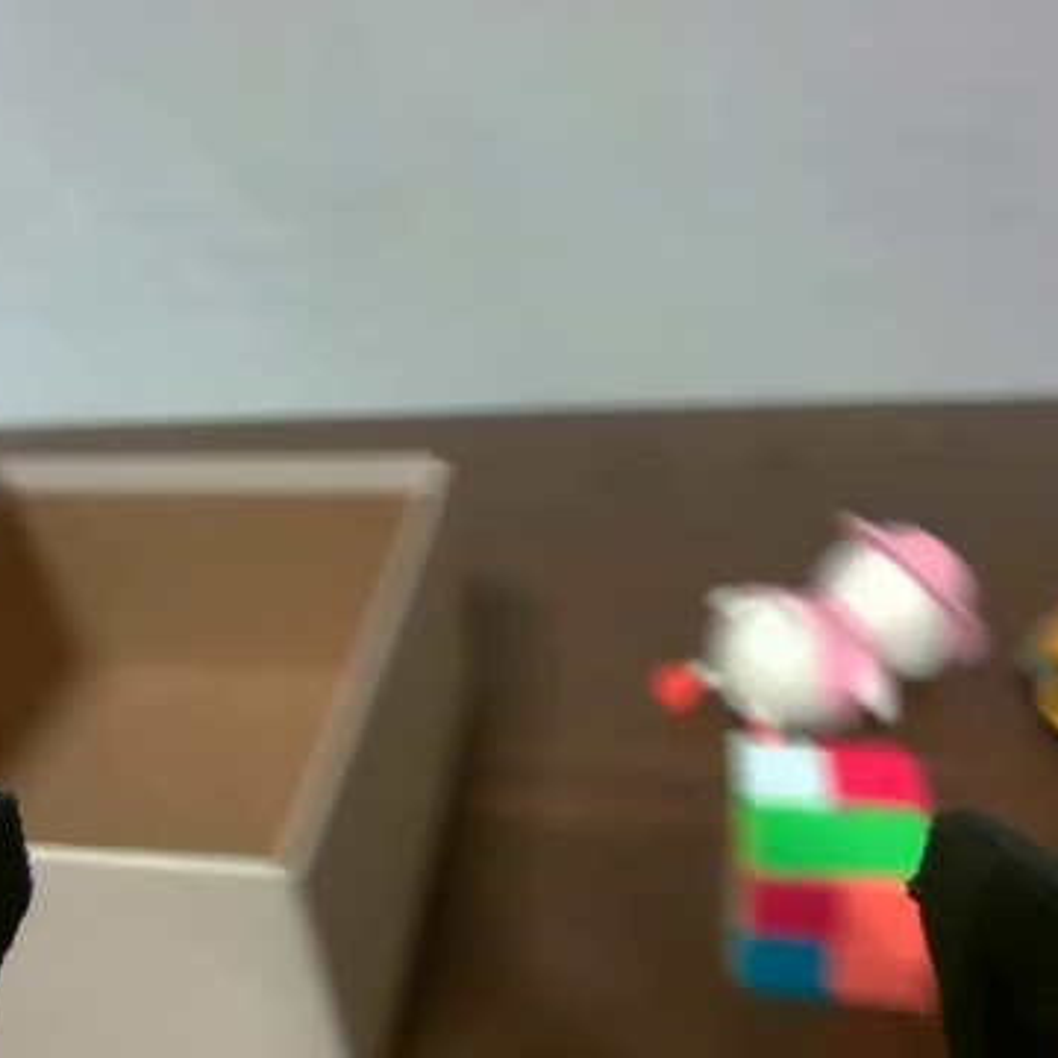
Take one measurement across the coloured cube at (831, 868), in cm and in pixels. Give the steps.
True size ≈ 6.9 cm
Endpoints: (831, 745), (831, 1000)
Size in pixels = 1000 − 745 = 255 px
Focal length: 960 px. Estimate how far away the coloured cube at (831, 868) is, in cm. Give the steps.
Depth = focal length × true size / size in pixels = 960 × 6.9 / 255 = 26.0 cm
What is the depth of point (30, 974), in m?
0.221
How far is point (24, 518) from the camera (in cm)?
37.8
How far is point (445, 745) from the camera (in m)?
0.337
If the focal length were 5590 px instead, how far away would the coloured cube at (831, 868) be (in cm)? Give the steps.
Depth = focal length × true size / size in pixels = 5590 × 6.9 / 255 = 151.3 cm
